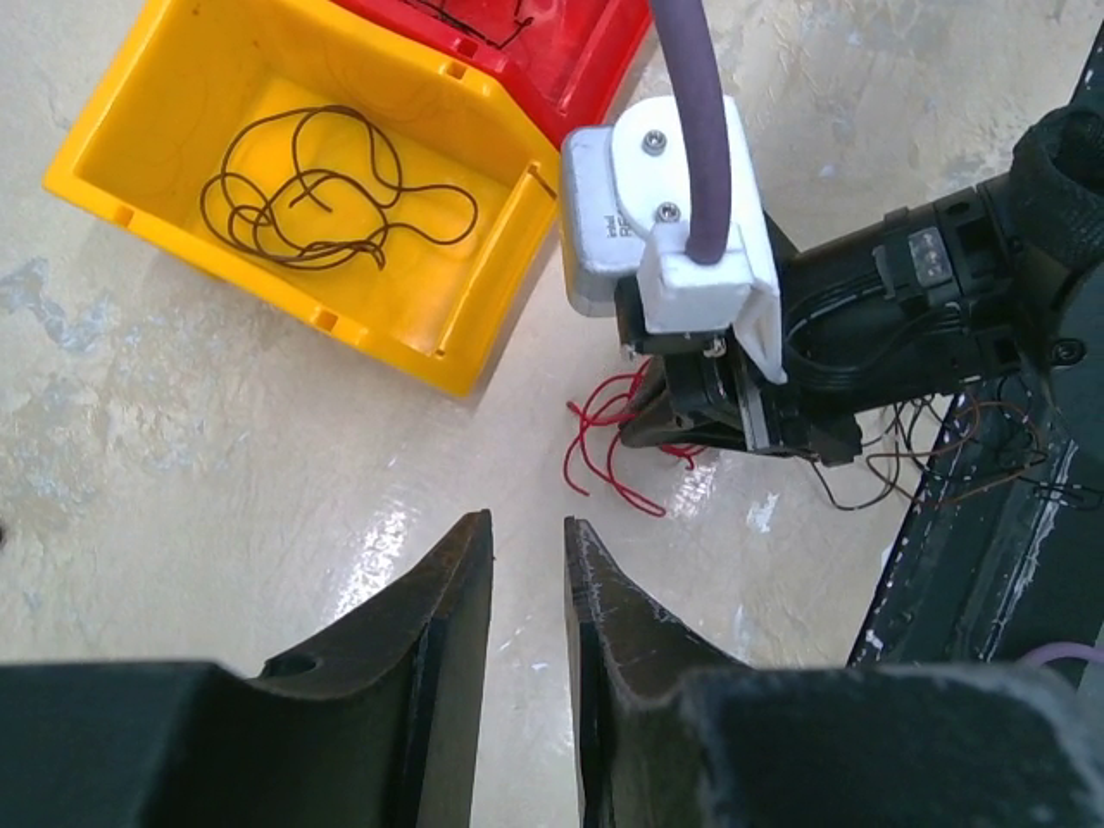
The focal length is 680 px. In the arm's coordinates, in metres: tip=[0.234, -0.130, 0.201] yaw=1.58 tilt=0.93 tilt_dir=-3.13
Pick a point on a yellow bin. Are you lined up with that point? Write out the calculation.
Yellow bin: pixel (204, 68)
Spot straight below the gripper: (540, 502)
Offset right in the image: about -0.148 m
Offset up in the image: about 0.191 m
Image right, in the arm's axes = (cos(yaw), sin(yaw)) = (cos(1.58), sin(1.58)) = (-0.009, 1.000)
Image up, in the arm's axes = (-sin(yaw), cos(yaw)) = (-1.000, -0.009)
Move = offset right * image right + offset up * image up = -0.148 * (-0.009, 1.000) + 0.191 * (-1.000, -0.009) = (-0.190, -0.150) m
New position = tip + move = (0.234, -0.130) + (-0.190, -0.150) = (0.044, -0.280) m
Length of the move = sqrt((-0.190)^2 + (-0.150)^2) = 0.242 m
Lined up (within 0.02 m)? 0.242 >= 0.02, so no
